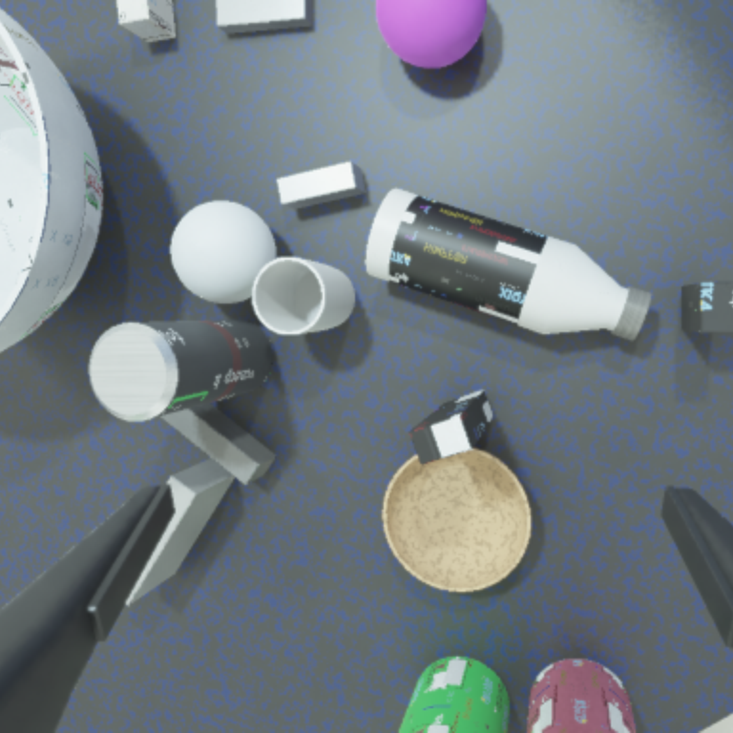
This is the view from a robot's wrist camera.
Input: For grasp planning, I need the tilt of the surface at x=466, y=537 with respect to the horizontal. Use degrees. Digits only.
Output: 1
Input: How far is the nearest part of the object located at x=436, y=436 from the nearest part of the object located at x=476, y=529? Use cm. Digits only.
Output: 0.5
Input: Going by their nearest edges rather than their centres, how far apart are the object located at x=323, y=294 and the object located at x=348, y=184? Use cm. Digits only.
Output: 4.1
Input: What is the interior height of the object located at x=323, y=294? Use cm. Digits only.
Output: 6.2
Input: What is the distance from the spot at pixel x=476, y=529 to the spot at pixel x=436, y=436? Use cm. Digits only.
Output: 13.5
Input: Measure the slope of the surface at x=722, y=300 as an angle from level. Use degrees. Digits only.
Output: 0
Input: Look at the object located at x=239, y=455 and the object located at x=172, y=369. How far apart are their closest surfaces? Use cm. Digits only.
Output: 1.6
